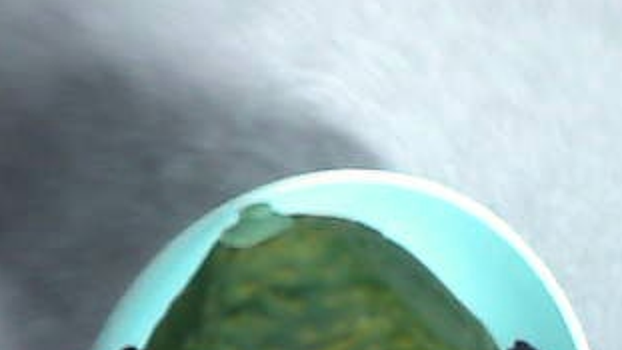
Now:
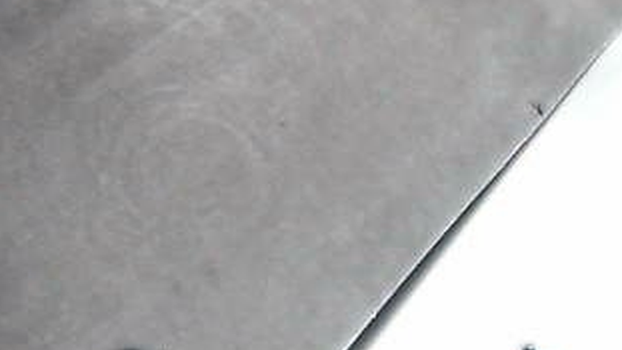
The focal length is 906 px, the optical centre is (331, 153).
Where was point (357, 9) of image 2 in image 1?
[510, 75]
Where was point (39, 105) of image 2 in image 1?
out of view
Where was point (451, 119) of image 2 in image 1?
out of view
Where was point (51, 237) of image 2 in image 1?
out of view
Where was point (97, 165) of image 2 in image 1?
out of view
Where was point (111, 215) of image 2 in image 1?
out of view
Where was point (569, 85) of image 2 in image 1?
out of view
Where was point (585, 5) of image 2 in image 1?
out of view
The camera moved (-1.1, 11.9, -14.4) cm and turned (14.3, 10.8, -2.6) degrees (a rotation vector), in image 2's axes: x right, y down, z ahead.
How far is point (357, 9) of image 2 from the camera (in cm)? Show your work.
Match in image 1: (510, 75)
Lens distortion: small
With the camera's turn undone = (510, 75) rotated by (-14.3, -10.8, 2.6) degrees = (335, 307)
Disparity in y = 307 - 9 = 298 px
Pixels from centre = 307 - 153 = 154 px
Depth = (focal length * move down - pixels from centre * move ahead) / disparity = (906 * 11.9 - 154 * (-14.4)) / 298 = (10781.4 - (-2217.6)) / 298 = 12999 / 298 = 43.6 cm
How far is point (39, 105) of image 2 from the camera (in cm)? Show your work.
Match in image 1: out of view, so can't triangulate
Depth ≈ 33.6 cm
